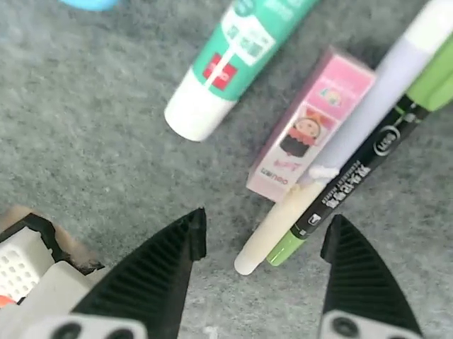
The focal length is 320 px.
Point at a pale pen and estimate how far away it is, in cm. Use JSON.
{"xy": [339, 155], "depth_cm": 12.3}
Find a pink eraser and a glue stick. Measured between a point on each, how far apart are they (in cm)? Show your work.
Pink eraser: pixel (311, 135), depth ≈ 11.6 cm
Glue stick: pixel (233, 63), depth ≈ 10.2 cm
Difference across the image ≈ 3.5 cm
Depth difference = 11.6 − 10.2 = 1.4 cm
Straight-line distance = √(difference across the image² + depth difference²) = √(3.5² + 1.4²) = 3.8 cm
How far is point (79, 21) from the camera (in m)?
0.122
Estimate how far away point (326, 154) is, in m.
0.124
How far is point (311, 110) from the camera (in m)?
0.111
